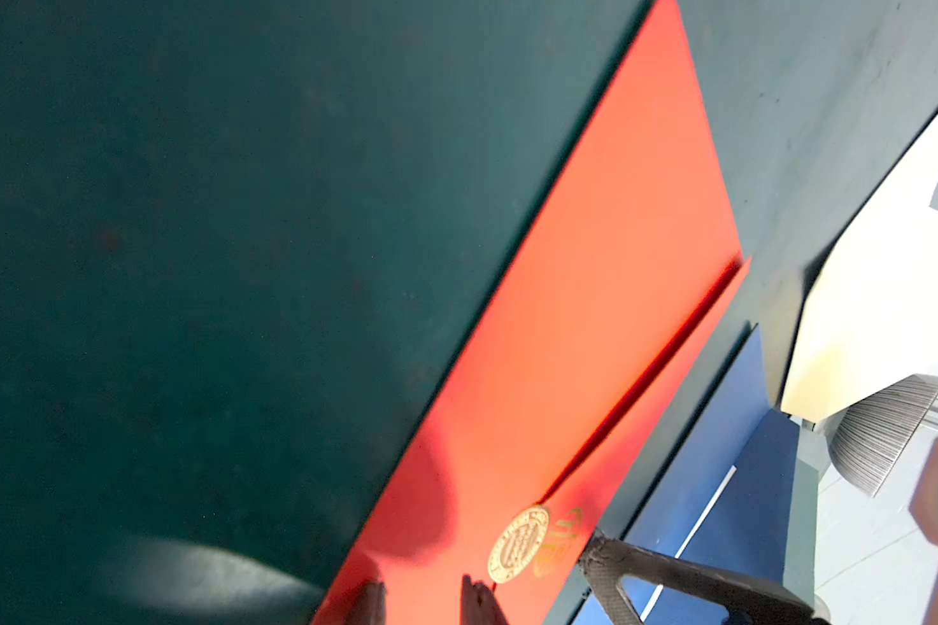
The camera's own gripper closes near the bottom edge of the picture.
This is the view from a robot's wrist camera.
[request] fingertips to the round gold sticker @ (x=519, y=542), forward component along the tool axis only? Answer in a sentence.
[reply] The fingertips would come level with the round gold sticker @ (x=519, y=542) after a forward move of 30mm.
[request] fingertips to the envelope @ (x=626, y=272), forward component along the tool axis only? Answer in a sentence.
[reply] The fingertips would come level with the envelope @ (x=626, y=272) after a forward move of 44mm.
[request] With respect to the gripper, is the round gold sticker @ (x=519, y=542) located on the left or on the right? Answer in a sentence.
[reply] Relative to the gripper, the round gold sticker @ (x=519, y=542) is on the right.
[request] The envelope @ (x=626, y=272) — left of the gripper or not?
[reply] no
